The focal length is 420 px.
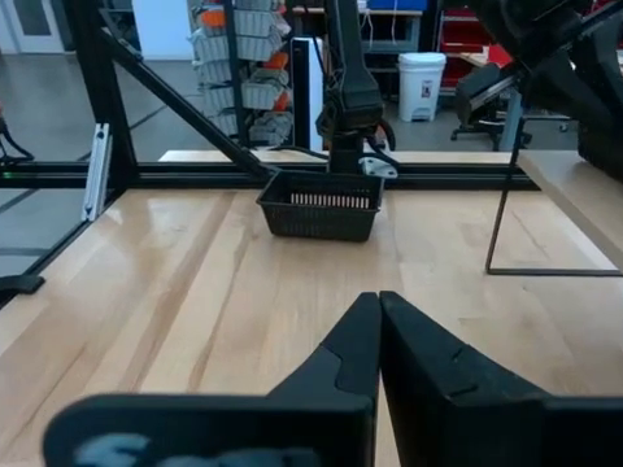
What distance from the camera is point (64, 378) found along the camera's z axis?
0.362 meters

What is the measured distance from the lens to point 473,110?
0.335 metres

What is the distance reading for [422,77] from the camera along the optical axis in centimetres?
363.9

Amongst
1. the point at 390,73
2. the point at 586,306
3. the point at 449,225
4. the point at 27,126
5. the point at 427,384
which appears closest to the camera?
the point at 427,384

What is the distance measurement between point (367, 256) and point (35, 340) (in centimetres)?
35.3

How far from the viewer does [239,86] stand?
277.4cm

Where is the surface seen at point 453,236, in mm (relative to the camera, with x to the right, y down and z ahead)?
(191, 4, 551)

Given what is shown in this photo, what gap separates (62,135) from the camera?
293.6 centimetres

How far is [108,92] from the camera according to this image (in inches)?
25.00

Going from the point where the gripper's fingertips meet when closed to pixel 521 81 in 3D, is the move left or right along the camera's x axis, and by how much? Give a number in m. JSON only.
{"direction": "right", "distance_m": 0.154}

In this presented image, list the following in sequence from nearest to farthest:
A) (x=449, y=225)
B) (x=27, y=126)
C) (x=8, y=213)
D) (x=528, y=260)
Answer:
(x=528, y=260), (x=449, y=225), (x=8, y=213), (x=27, y=126)

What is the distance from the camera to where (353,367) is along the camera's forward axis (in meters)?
0.065

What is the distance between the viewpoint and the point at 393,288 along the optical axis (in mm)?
459

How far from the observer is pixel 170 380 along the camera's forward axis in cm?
35.5

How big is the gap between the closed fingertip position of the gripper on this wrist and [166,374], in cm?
30.7

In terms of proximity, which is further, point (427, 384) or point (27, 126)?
point (27, 126)

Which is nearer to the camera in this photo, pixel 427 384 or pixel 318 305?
pixel 427 384

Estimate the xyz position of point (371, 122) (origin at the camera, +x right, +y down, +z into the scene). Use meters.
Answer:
(0.093, -0.168, 0.631)

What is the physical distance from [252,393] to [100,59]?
0.528m

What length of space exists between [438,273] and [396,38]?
417.7cm

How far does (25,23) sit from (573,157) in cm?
591.7

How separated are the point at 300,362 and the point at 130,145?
0.492 meters

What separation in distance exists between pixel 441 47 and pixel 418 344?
4.208 m

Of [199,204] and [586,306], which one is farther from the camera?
[199,204]

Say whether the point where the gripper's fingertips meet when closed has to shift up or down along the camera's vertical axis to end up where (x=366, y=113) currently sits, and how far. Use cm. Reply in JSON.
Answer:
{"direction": "up", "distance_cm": 19.7}

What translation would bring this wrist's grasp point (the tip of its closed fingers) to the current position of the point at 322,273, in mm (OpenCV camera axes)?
(-3, 27, 379)

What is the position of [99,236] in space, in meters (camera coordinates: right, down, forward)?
(-0.282, 0.004, 0.575)
